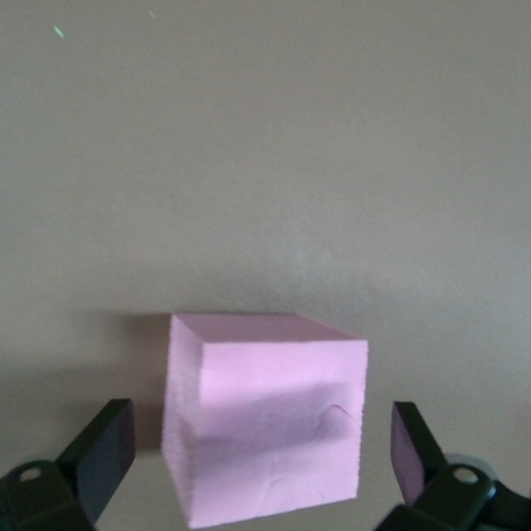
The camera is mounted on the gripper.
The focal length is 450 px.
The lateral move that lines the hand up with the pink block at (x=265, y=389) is 0.002 metres to the right.
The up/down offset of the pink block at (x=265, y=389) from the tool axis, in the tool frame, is 0.020 metres up.
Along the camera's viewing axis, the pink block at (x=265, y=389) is 0.149 metres out.
